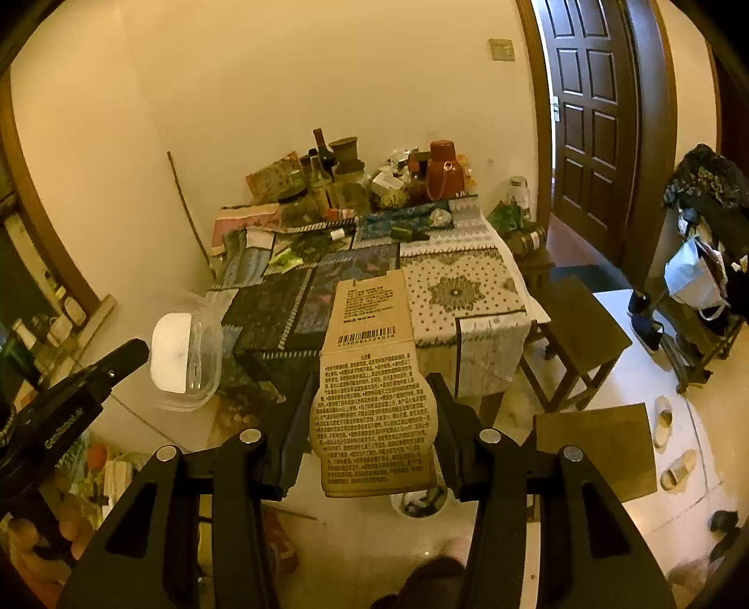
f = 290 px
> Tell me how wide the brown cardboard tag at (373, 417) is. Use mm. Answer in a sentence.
It measures about 39 millimeters.
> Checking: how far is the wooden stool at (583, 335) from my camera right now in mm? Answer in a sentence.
The camera is 646 millimeters from the wooden stool at (583, 335).
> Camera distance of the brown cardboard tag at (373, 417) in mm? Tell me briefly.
91 millimeters, roughly.
